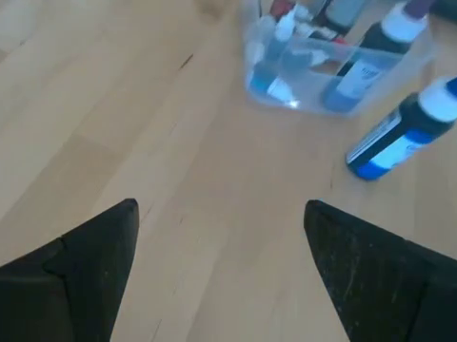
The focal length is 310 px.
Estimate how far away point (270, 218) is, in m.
0.236
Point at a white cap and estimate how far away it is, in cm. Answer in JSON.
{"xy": [444, 107], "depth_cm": 19.5}
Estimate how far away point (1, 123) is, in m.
0.238
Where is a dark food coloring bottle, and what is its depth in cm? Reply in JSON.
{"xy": [425, 115], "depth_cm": 20.4}
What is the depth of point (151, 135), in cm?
25.5
